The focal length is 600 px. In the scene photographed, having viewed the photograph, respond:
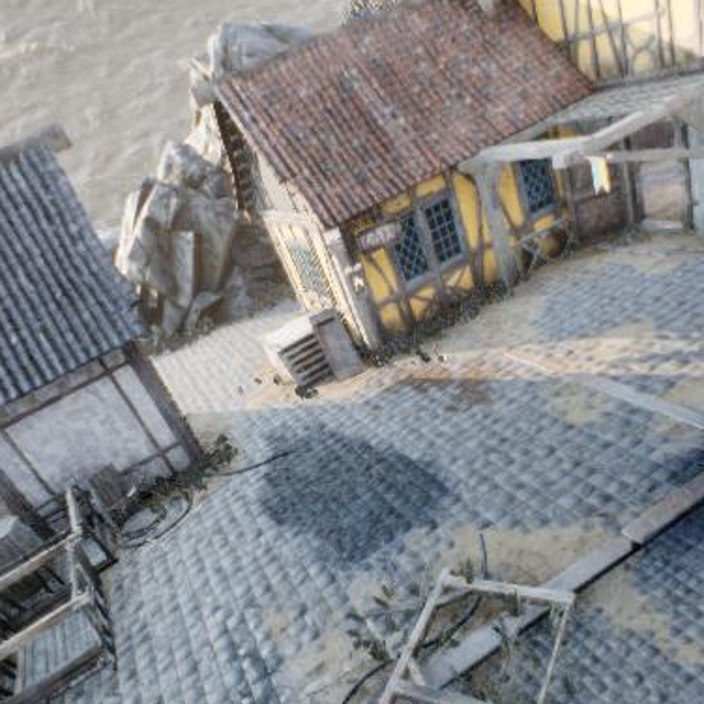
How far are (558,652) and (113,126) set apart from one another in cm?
7160

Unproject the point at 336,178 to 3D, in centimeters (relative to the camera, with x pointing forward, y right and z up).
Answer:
(1196, -30, 314)

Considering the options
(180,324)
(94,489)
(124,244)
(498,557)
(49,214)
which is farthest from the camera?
(124,244)

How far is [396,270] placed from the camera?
12.7 m

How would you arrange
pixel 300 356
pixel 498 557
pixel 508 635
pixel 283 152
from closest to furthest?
pixel 508 635 < pixel 498 557 < pixel 283 152 < pixel 300 356

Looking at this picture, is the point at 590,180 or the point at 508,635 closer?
the point at 508,635

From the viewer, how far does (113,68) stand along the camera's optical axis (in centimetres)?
8043

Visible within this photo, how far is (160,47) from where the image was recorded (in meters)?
84.3

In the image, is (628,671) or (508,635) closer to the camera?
(628,671)

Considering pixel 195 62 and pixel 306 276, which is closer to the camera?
pixel 306 276

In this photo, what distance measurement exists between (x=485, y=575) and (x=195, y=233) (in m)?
15.8

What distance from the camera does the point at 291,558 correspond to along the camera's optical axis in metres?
8.05

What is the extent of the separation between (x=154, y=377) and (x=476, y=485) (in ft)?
20.1

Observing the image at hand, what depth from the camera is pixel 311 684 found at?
601cm

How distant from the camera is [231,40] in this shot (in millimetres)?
19973

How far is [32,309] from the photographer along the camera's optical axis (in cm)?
971

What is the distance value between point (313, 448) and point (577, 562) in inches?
212

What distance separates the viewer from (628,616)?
550 cm

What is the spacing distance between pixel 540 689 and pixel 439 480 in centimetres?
357

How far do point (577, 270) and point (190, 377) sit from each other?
1005cm

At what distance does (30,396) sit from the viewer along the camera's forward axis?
992cm

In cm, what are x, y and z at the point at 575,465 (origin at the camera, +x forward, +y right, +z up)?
(770, 293, -152)

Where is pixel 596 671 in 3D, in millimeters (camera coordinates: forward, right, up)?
(5118, 2255, -2948)
